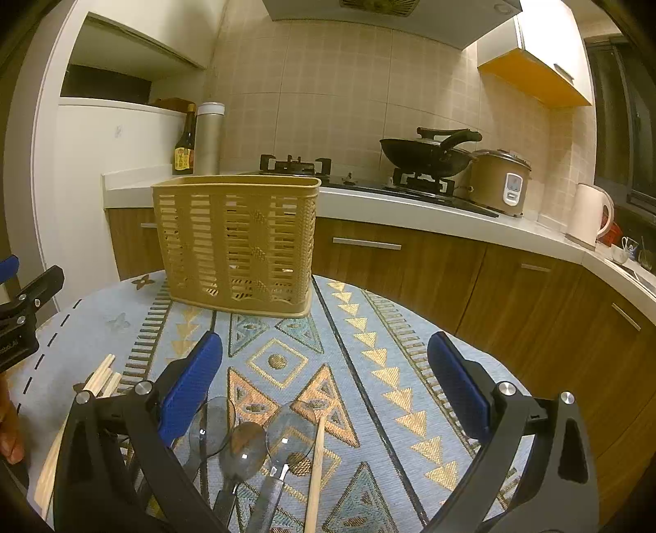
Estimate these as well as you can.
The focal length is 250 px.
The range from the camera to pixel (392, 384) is 20.4 centimeters.
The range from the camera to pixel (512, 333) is 62.9 centimeters.
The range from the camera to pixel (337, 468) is 13.0 centimeters.
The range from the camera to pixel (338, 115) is 90.9 centimeters.
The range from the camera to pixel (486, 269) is 54.2 centimeters.
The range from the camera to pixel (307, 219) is 23.3 centimeters.
